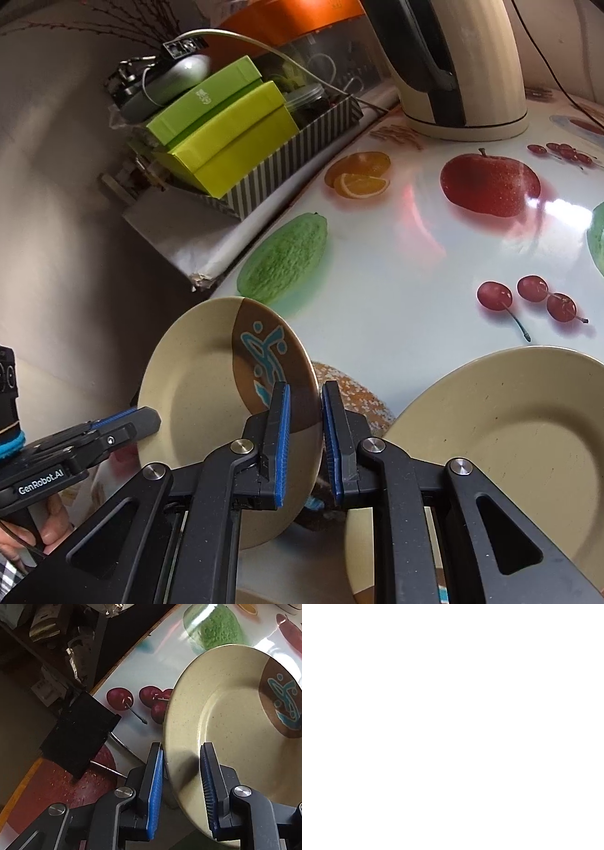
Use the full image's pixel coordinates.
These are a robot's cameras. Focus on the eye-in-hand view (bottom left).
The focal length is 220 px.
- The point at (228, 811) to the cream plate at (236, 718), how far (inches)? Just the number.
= 3.6
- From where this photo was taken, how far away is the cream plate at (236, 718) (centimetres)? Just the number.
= 15.1
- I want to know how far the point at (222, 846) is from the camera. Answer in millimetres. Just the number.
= 139
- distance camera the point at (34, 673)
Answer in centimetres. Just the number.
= 75.6
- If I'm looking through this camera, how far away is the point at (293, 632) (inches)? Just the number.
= 11.1
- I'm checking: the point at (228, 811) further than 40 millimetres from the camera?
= yes
